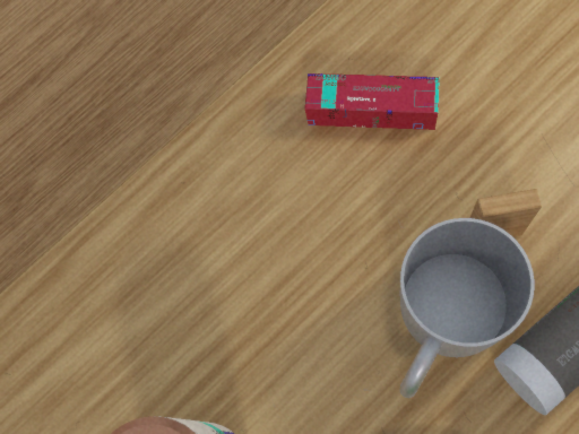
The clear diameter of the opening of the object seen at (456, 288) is 7.1 cm.
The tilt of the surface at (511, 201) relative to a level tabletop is 0 degrees.
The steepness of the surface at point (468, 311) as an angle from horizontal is 0 degrees.
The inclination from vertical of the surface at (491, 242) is 1 degree.
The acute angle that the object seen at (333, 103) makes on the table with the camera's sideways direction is 5 degrees.
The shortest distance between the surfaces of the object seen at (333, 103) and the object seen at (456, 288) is 8.9 cm.
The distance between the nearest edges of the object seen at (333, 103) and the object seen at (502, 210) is 7.5 cm.
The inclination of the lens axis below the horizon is 72 degrees.
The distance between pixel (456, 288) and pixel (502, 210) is 7.5 cm.
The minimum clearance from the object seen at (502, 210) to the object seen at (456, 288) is 0.5 cm.
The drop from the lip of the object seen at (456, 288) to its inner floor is 7.2 cm.
